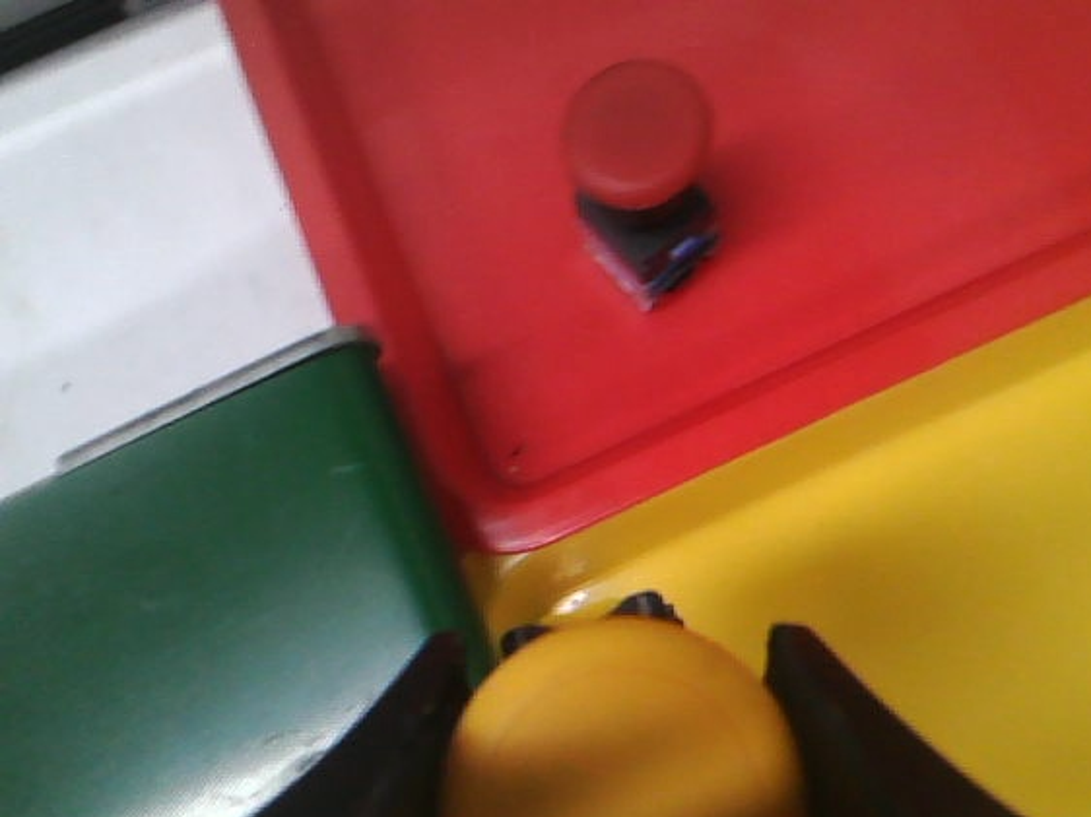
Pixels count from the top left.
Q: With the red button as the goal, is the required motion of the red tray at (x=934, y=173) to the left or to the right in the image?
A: Left
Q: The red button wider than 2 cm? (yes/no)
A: Yes
